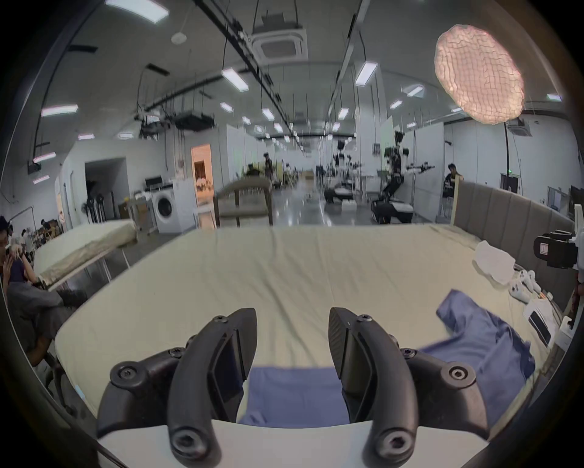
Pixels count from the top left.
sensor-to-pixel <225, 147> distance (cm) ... 624
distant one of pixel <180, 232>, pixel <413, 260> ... pixel <180, 232>
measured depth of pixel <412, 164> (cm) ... 253
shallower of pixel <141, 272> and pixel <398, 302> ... pixel <398, 302>
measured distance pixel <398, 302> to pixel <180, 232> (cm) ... 293
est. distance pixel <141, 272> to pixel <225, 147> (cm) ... 715
